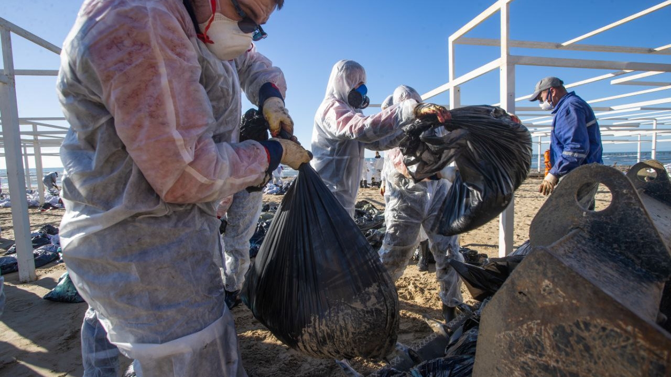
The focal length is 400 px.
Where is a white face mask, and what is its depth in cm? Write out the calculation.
Pixel: (225, 37)
Edge pixels: (205, 22), (244, 52)
Span in the image = √((244 - 205)² + (52 - 22)²) = 49 px
Physical span ≈ 14.5 cm
Distance from the camera = focal length · physical span / span in the image = 400 · 14.5 / 49 = 118.4 cm
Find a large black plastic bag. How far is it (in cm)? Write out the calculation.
Pixel: (321, 279)
Edge pixels: (285, 195), (356, 355)
Span in the image = √((356 - 285)² + (355 - 195)²) = 175 px
Physical span ≈ 53.7 cm
Distance from the camera = focal length · physical span / span in the image = 400 · 53.7 / 175 = 122.7 cm
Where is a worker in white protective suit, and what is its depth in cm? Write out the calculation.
Pixel: (417, 216)
Edge pixels: (397, 87), (445, 321)
Span in the image = √((445 - 397)² + (321 - 87)²) = 239 px
Physical span ≈ 149.5 cm
Distance from the camera = focal length · physical span / span in the image = 400 · 149.5 / 239 = 250.2 cm
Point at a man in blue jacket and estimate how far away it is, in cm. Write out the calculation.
Pixel: (568, 131)
Edge pixels: (559, 79), (588, 205)
Span in the image = √((588 - 559)² + (205 - 79)²) = 129 px
Physical span ≈ 92.1 cm
Distance from the camera = focal length · physical span / span in the image = 400 · 92.1 / 129 = 285.6 cm
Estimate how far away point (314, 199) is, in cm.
131.4
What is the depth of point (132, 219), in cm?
106.8
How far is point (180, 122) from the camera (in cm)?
100.3
